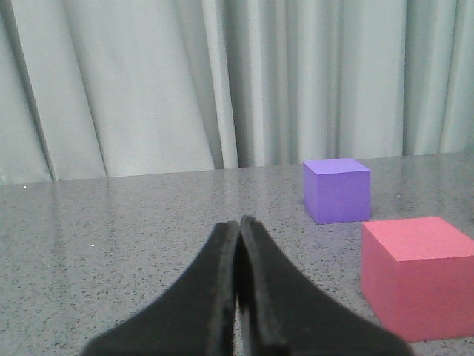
**Question:** Would a small pan to the right move the pink-red block located at (417, 259) closer to the edge of the picture?
**Answer:** no

**Question:** If the purple block located at (336, 188) were pushed to the left in the image, would it end up nearer the photo's centre?
**Answer:** yes

**Question:** Assuming the pink-red block located at (417, 259) and the purple block located at (336, 188) were identical in real size, which would cover more pixels, the pink-red block located at (417, 259) or the purple block located at (336, 188)?
**Answer:** the pink-red block

**Question:** If air were blown at the pink-red block located at (417, 259) from the photo's middle outward, which way would the pink-red block located at (417, 259) be pushed, left or right?
**Answer:** right

**Question:** Relative to the purple block located at (336, 188), does the pink-red block located at (417, 259) belong to the background or the foreground of the shot?
**Answer:** the foreground

**Question:** To centre the purple block located at (336, 188) in the shot, which way should the camera pan, right or left?
**Answer:** right

